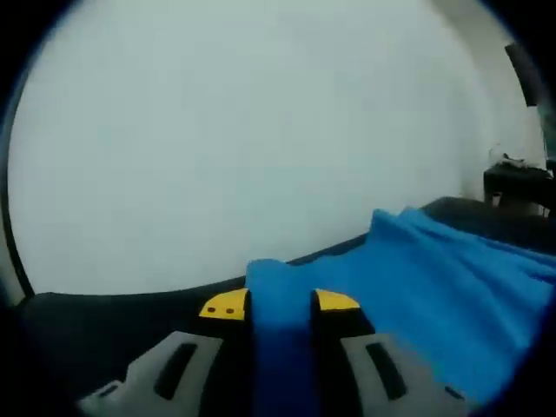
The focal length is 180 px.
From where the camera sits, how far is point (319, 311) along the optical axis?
0.080 metres

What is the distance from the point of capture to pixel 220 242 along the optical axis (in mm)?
211

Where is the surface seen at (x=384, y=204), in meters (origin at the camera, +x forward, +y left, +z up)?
(0.258, -0.161, 0.008)

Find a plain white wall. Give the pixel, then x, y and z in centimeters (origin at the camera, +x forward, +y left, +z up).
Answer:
(261, 130), at (19.7, 2.4, 9.0)

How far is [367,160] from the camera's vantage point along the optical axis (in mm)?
237

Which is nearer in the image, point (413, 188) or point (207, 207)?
point (207, 207)

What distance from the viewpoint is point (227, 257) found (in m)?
0.216

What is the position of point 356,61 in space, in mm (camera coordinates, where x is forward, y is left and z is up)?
(201, -117, 234)

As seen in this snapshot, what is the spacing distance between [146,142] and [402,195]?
1.267ft

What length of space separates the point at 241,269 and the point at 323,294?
0.152 m

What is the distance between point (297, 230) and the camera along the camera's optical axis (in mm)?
231

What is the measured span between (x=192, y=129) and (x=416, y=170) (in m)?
0.359

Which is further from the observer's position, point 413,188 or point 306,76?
point 413,188

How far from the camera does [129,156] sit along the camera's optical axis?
0.529 ft

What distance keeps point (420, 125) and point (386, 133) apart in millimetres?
114

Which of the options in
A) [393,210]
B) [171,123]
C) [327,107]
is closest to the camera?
[171,123]

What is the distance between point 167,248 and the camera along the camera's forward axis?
0.642 ft

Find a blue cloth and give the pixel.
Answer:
(452, 287)

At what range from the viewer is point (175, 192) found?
0.187 m

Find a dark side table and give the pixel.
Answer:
(519, 181)
